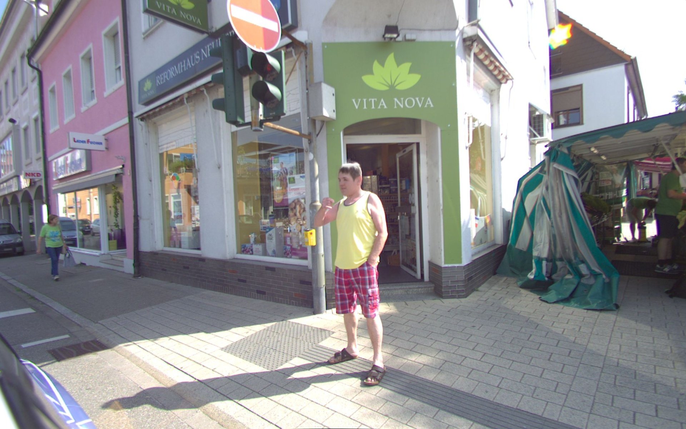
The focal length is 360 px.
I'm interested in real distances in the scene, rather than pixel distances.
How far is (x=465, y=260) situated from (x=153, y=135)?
23.5 ft

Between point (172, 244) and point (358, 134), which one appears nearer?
point (358, 134)

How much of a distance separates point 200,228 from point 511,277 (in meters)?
5.61

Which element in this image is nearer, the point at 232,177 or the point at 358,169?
the point at 358,169

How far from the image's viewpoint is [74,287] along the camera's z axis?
8.00 m

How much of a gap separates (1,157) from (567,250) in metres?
28.2

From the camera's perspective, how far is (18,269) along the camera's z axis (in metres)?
12.2

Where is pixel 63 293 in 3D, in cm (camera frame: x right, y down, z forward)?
(-571, 162, 744)

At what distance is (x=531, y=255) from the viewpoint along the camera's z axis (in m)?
5.86

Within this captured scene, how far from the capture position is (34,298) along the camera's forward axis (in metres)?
7.16

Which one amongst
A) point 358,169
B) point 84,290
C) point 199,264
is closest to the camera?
point 358,169

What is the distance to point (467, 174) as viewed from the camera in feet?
16.2

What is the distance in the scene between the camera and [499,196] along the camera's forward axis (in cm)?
673

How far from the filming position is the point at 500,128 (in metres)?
6.72

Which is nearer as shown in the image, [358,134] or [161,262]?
[358,134]

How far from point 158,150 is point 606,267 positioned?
27.9 ft

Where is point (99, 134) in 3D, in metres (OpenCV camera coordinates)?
(-6.72, -2.17, 10.07)

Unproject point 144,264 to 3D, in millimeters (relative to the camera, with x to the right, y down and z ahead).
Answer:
(-4545, 1171, 8406)

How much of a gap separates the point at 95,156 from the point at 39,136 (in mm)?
7805

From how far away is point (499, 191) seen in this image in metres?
6.74

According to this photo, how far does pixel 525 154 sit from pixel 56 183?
52.5 feet

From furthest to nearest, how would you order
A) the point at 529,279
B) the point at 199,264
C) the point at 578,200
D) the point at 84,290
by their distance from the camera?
the point at 84,290 > the point at 199,264 > the point at 529,279 > the point at 578,200

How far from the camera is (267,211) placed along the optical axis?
6809mm
